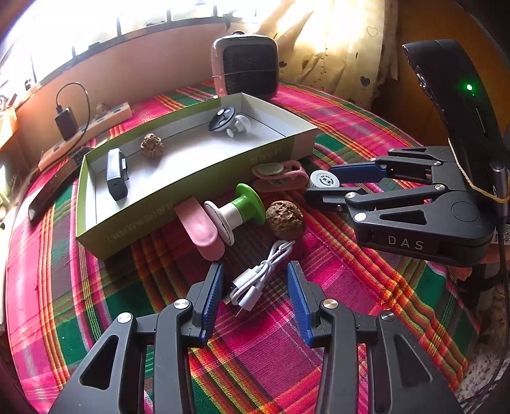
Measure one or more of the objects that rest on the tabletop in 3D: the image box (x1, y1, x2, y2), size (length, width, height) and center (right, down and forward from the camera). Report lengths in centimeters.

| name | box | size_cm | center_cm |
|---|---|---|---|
| pink plastic object | [175, 197, 225, 261] | [4.5, 1.7, 2.5] | [-3.7, 1.8, 13.0] |

